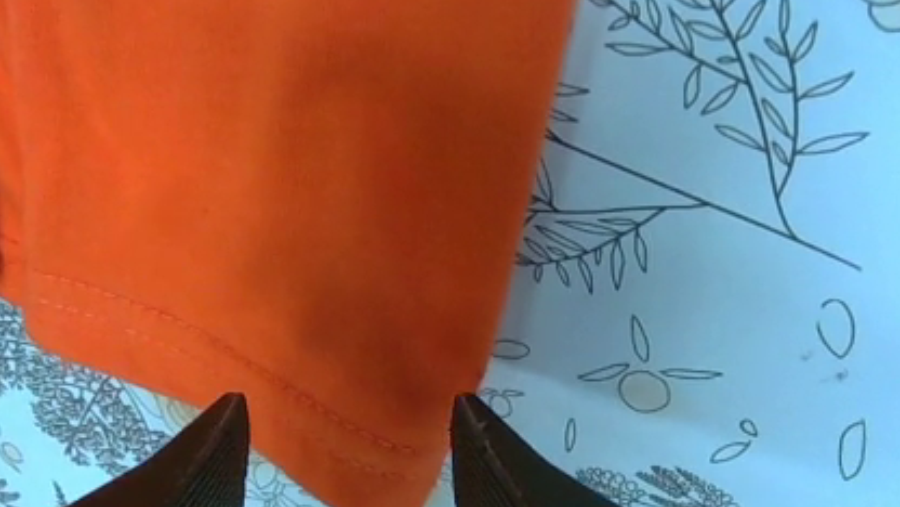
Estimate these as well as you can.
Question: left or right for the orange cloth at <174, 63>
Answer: left

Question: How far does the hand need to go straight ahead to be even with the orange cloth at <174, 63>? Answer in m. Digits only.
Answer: 0.048

